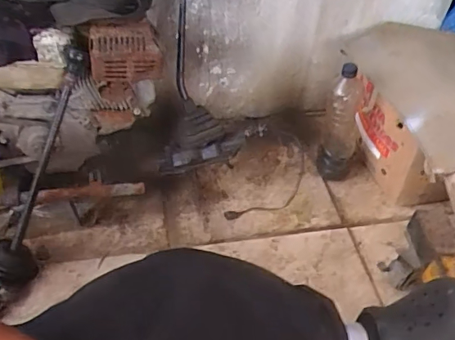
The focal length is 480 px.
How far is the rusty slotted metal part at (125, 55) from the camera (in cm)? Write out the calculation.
Edge pixels: (89, 51), (161, 51)
Real span ≈ 13.9 cm
Apparent span = 161 − 89 = 72 px
Distance from the camera = focal length × real span / apparent span = 480 × 13.9 / 72 = 92.7 cm
